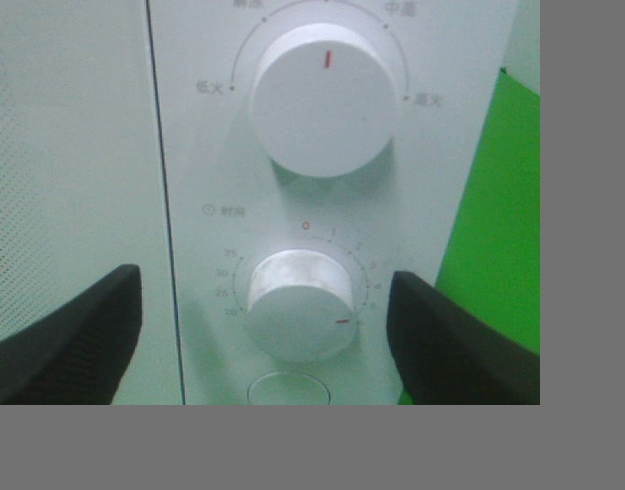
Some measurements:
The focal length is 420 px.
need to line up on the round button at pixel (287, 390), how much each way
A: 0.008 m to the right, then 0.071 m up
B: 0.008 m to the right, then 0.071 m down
B
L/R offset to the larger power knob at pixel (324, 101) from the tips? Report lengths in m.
0.013 m to the right
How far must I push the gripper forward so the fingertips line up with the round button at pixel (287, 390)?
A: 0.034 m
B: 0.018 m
A
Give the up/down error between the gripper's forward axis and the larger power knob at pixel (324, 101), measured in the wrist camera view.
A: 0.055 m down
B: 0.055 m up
B
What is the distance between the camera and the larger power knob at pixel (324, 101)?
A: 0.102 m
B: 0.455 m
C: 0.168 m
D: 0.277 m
A
